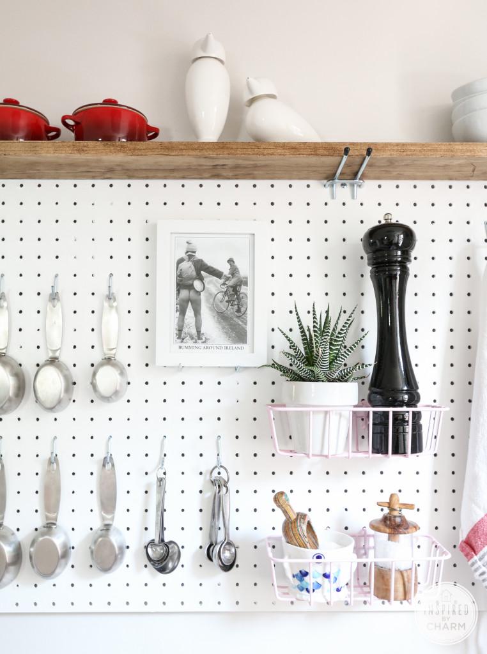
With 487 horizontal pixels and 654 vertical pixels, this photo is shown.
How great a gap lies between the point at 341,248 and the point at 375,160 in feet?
0.56

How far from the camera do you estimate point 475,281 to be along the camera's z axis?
3.15 ft

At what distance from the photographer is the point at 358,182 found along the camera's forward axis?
96 cm

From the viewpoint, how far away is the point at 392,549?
833 millimetres

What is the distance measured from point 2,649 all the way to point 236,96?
1.12m

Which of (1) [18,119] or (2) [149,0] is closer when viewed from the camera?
(1) [18,119]

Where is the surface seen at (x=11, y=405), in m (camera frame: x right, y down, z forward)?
(-0.42, 0.14, 0.92)

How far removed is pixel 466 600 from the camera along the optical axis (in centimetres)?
92

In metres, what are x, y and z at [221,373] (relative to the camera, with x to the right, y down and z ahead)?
(-0.04, 0.09, 0.94)

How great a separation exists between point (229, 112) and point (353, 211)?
31cm

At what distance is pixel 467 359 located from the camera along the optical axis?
948 millimetres

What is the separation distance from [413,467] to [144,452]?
50 centimetres

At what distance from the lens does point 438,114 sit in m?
0.99

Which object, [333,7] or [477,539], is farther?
[333,7]

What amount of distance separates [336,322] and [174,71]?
0.59 metres

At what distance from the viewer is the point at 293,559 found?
810 millimetres

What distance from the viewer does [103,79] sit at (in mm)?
990

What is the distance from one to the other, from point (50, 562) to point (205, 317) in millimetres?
516

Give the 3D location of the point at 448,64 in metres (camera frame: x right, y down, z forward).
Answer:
(0.40, -0.52, 1.00)

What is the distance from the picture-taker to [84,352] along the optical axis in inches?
37.4
